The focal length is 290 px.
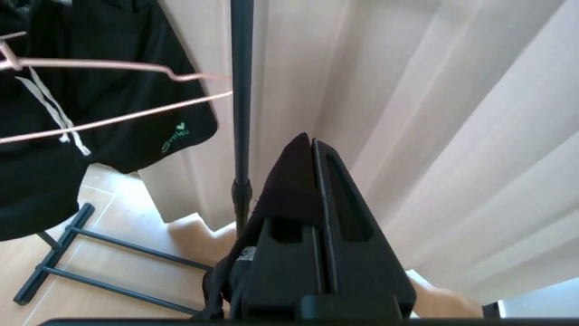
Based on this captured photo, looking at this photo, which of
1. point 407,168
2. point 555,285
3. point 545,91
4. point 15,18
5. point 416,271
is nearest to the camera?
point 15,18

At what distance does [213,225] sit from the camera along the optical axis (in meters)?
1.244

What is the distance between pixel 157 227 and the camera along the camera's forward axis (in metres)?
1.299

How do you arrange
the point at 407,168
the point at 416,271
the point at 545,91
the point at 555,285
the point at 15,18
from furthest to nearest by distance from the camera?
the point at 416,271
the point at 555,285
the point at 407,168
the point at 545,91
the point at 15,18

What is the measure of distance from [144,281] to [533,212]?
1312mm

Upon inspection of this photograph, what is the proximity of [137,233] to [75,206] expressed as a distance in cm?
68.2

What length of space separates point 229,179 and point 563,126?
0.868 m

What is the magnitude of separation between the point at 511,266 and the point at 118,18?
125.4cm

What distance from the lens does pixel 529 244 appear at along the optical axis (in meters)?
0.846

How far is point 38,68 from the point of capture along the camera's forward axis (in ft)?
1.324

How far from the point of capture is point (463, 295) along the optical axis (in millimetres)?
1260

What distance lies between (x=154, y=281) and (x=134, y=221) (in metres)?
0.295

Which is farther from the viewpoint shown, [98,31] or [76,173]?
[76,173]

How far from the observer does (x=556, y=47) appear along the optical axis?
17.11 inches

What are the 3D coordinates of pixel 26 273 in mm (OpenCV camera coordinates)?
(-1009, 419, 1103)

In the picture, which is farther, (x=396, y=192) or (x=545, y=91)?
(x=396, y=192)

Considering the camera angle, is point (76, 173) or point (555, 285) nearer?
point (76, 173)

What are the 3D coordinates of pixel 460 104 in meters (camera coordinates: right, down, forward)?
(0.318, -0.111, 0.545)

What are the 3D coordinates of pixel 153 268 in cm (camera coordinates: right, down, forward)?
(-56.2, 42.7, 119.3)

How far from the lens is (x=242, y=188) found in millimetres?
463

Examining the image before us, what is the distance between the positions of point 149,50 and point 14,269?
3.886ft

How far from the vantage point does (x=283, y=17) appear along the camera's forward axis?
48.3 centimetres

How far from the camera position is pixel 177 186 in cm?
109.6
